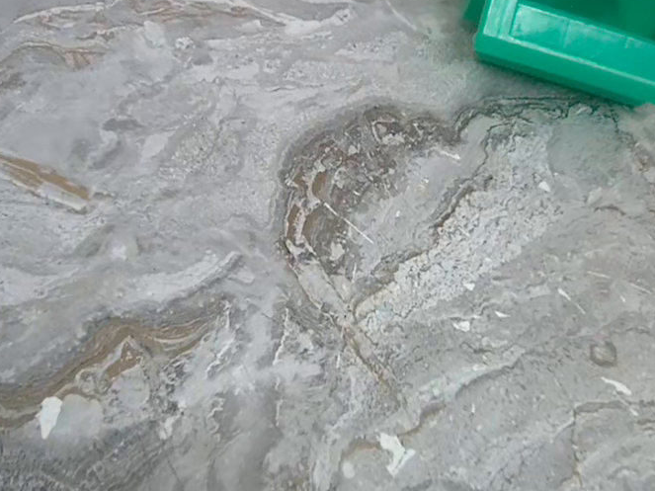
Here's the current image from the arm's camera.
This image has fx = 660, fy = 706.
What is the depth value of point x=42, y=227, in cm?

Around 26.0 cm

What is the depth value of point x=529, y=471, in cm?

Around 24.6 cm

What is the depth value of point x=91, y=27, in cm?

Around 32.2 cm

What is the depth value of point x=526, y=474, in cm?

Around 24.5 cm

What is the depth value of point x=353, y=332, in cm?

Around 26.2 cm

What is the depth value of point x=88, y=38, in cm?

Around 31.7 cm

What is the Euclidean distance between point x=595, y=106 and point x=526, y=474, in cm?

Around 21.2 cm

